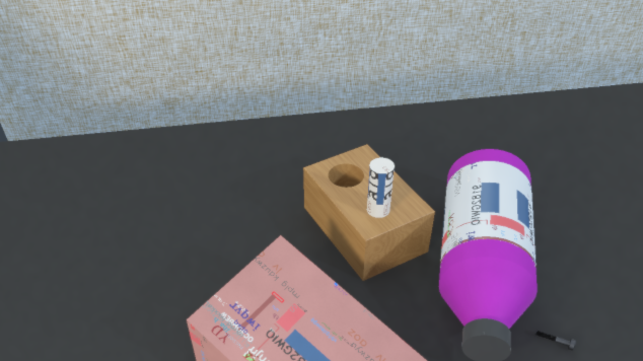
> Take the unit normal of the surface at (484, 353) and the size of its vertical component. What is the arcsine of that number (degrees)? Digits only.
0
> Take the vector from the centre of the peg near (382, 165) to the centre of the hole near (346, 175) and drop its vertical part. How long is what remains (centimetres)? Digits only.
4.6
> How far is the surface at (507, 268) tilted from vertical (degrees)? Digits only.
56
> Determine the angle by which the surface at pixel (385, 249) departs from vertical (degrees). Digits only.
0
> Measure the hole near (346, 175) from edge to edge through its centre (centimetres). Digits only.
2.9
